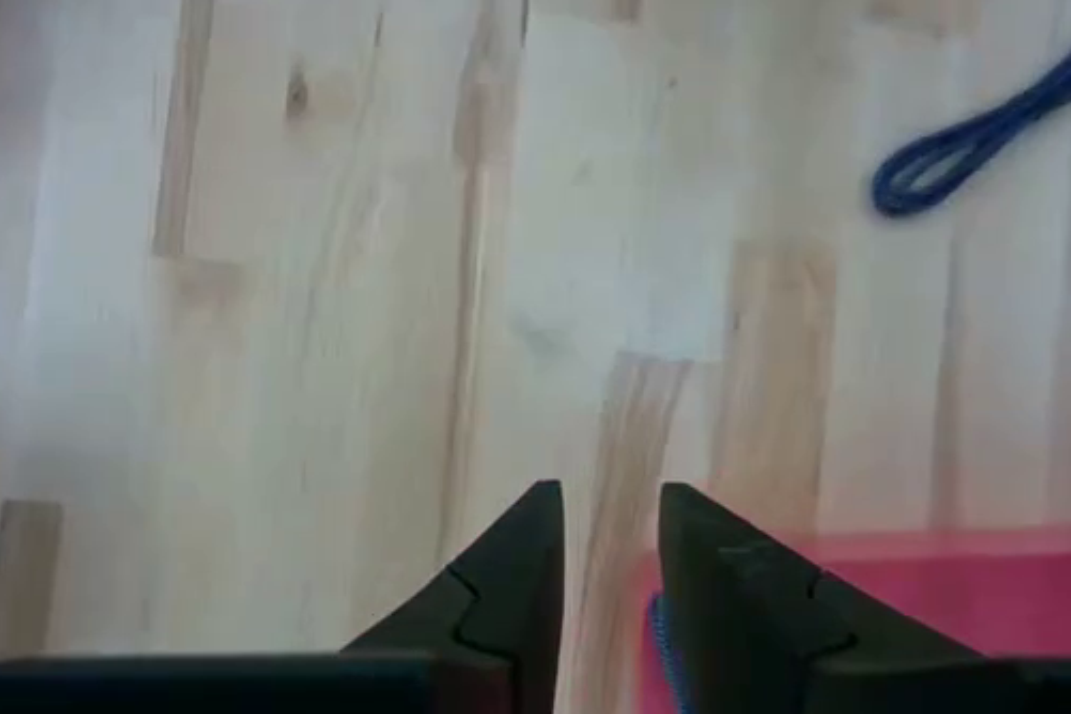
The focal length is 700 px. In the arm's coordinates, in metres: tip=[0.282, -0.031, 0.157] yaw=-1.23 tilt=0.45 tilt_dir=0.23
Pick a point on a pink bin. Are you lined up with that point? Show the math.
Pink bin: pixel (1059, 618)
Where the gripper would land: (558, 482)
Offset right in the image ≈ 0.196 m
Offset up in the image ≈ -0.055 m
Image right, in the arm's axes = (cos(yaw), sin(yaw)) = (cos(-1.23), sin(-1.23)) = (0.334, -0.942)
Image up, in the arm's axes = (-sin(yaw), cos(yaw)) = (0.942, 0.334)
Move = offset right * image right + offset up * image up = 0.196 * (0.334, -0.942) + (-0.055) * (0.942, 0.334) = (0.014, -0.203) m
Goal = tip + move = (0.282, -0.031) + (0.014, -0.203) = (0.296, -0.234) m
Length of the move = sqrt(0.014^2 + (-0.203)^2) = 0.203 m
Lined up (within 0.02 m)? 0.203 >= 0.02, so no
